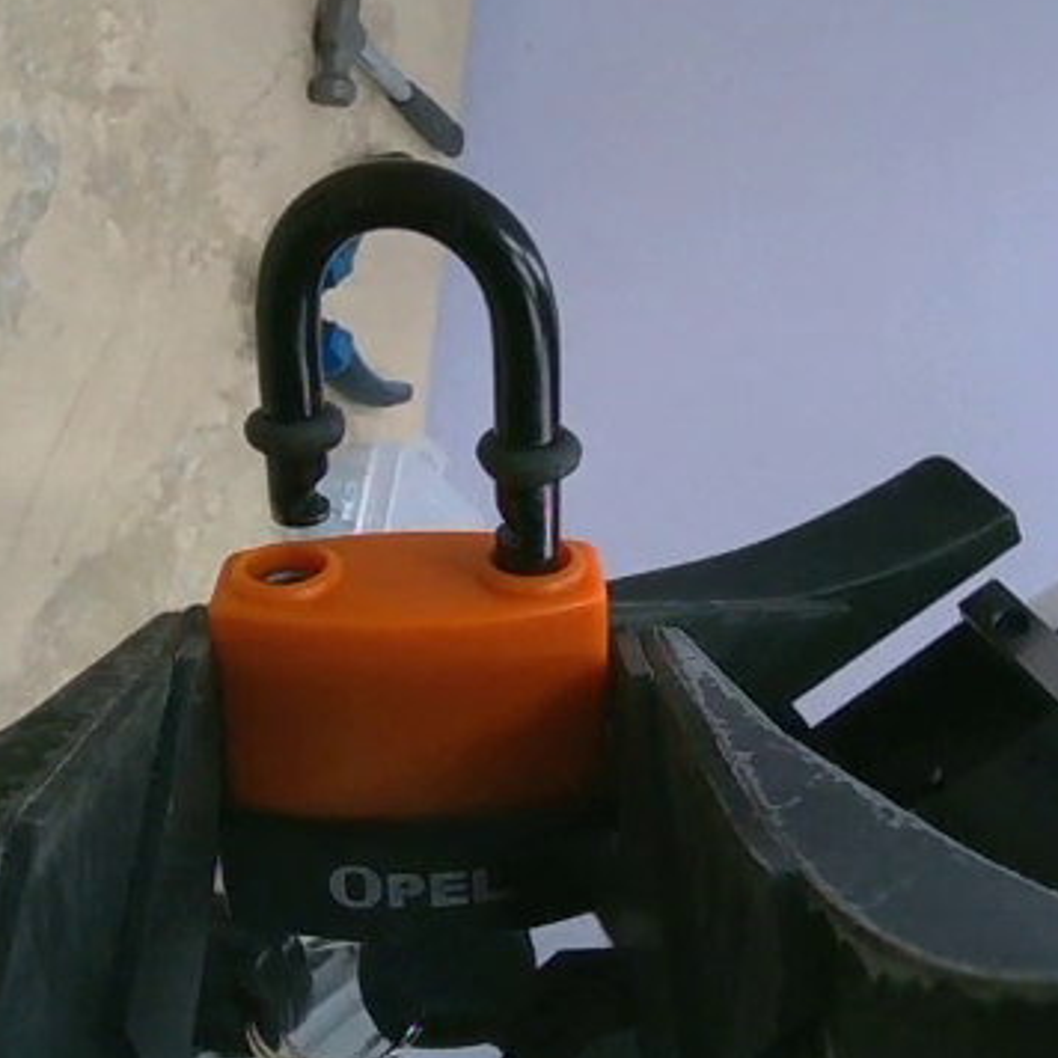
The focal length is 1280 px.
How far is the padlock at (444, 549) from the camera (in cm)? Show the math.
Actual size ~ 3.6 cm
Edges: (260, 549), (589, 549)
Apparent size = 589 - 260 = 329 px
Depth = focal length * actual size / apparent size = 1280 * 3.6 / 329 = 14.0 cm
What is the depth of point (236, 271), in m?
0.469
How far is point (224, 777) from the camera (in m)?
0.135
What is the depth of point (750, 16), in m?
0.704
